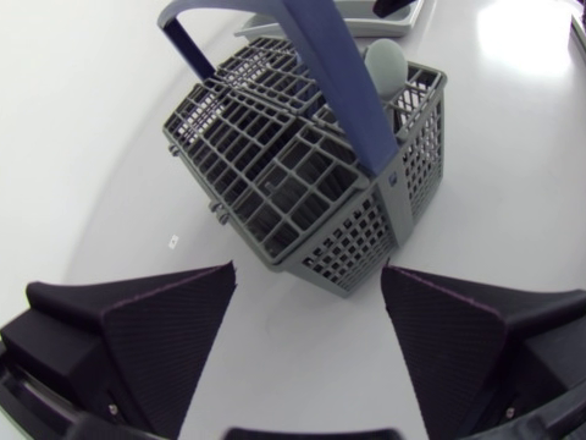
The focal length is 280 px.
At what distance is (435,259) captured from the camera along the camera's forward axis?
0.203 meters

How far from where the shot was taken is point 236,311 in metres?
0.268

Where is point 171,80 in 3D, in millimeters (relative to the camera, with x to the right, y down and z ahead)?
(-342, -375, 640)

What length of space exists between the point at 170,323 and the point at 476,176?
25.5 centimetres

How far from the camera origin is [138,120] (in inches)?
23.72

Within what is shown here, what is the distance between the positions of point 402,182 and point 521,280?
13.8 cm

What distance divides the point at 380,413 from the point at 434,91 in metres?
0.231

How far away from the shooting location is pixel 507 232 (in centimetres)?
18.0

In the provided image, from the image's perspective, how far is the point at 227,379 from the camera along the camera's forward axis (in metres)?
0.240

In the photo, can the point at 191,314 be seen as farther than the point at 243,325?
No

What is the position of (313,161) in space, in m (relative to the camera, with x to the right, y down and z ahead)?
(0.011, -0.031, 0.148)

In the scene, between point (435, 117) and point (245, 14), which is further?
point (245, 14)

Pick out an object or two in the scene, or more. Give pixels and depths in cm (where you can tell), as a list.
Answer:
- basket [298,183]: 14.4 cm
- white organizer [403,15]

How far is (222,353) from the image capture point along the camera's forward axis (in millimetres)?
254

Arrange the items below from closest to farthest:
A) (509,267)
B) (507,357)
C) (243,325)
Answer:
(507,357)
(509,267)
(243,325)

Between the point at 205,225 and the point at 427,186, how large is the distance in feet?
0.852

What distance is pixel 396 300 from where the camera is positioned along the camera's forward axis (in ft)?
0.301

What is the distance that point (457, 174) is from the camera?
0.722ft
